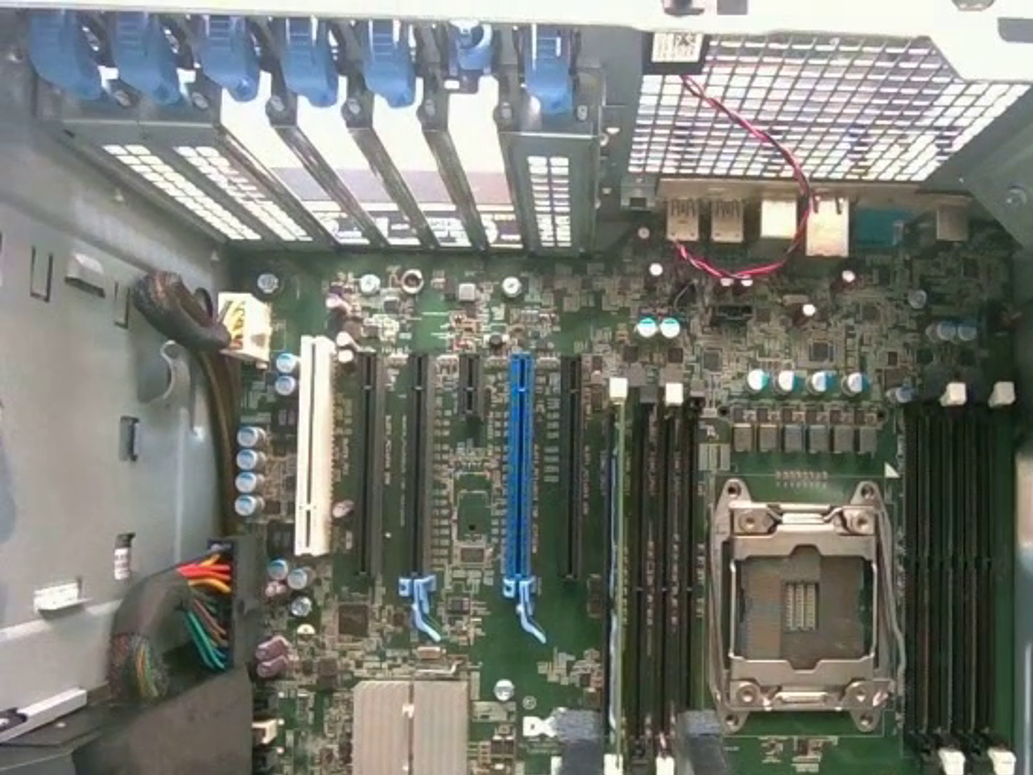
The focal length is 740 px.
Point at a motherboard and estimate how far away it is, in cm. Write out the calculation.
Pixel: (636, 490)
Endpoints: (268, 548), (1009, 536)
Span in pixels = √((1009 − 268)² + (548 − 536)²) = 741 px
True span ≈ 30.9 cm
Distance from the camera = focal length × true span ÷ span in pixels = 740 × 30.9 ÷ 741 = 30.9 cm
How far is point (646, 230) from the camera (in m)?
0.301
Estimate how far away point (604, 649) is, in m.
0.306
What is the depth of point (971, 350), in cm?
31.6
